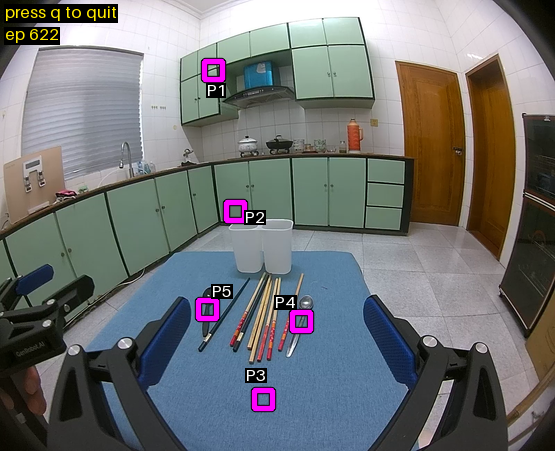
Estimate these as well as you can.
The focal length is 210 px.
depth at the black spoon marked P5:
0.40 metres
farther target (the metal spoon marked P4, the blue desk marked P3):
the metal spoon
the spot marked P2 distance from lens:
2.41 metres
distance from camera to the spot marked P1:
1.90 metres
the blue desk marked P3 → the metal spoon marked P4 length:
0.16 metres
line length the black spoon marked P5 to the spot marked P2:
2.09 metres
